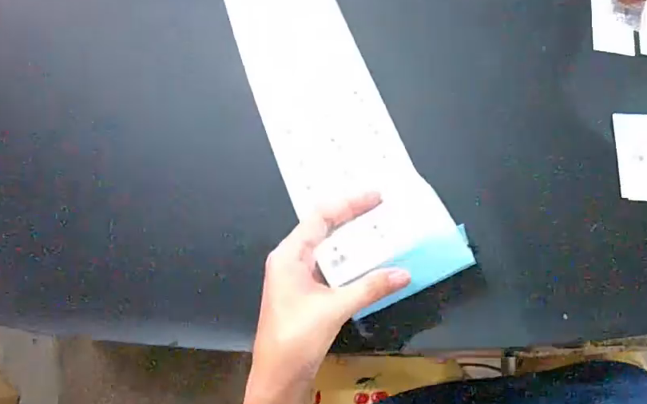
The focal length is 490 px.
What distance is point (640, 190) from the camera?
1.072ft

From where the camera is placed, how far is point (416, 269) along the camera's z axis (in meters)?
0.329

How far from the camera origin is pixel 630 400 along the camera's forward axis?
1.180 ft

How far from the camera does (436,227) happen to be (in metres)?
0.335

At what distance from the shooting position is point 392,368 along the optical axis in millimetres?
431

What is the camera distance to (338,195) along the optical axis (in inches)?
14.06
